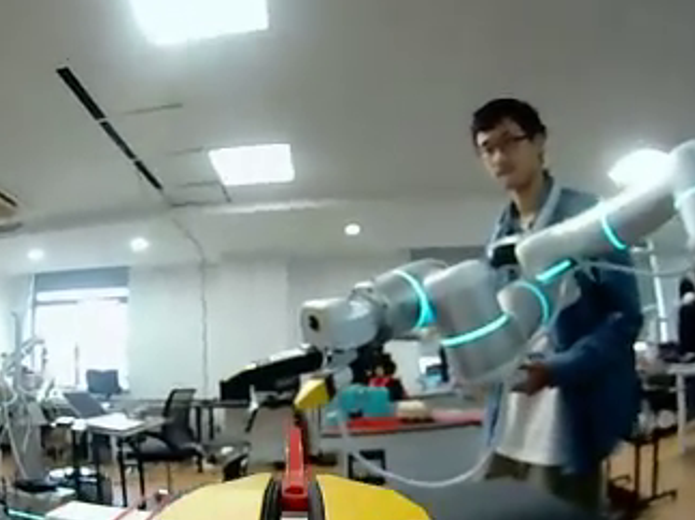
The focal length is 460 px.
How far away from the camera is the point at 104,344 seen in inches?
191.12

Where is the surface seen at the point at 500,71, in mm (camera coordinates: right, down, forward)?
(979, -1183, 2590)

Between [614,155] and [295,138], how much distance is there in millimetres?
3028

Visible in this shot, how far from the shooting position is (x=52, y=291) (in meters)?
4.94

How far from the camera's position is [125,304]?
195.98 inches

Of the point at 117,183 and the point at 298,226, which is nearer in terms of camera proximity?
the point at 117,183

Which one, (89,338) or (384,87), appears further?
(89,338)

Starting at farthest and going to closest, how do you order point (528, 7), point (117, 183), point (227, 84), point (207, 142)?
point (117, 183) → point (207, 142) → point (227, 84) → point (528, 7)

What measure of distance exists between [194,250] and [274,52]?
3185mm

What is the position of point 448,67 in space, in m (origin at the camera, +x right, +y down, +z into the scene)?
(0.629, -1.162, 2.542)

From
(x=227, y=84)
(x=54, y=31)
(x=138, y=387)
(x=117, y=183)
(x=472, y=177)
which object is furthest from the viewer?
(x=138, y=387)

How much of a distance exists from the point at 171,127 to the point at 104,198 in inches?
53.93

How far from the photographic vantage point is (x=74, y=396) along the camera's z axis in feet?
7.15

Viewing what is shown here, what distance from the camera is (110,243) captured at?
455.7 cm

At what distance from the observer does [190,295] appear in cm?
507.8

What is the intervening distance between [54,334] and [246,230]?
2.87 metres

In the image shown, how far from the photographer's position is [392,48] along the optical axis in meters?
2.34

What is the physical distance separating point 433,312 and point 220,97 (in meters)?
2.38

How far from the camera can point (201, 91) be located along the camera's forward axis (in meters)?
2.49

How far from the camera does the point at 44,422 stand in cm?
238.9

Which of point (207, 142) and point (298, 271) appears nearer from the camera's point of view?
point (207, 142)

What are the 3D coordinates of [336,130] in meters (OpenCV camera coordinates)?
(-0.065, -0.922, 3.139)

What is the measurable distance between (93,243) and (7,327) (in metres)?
1.91
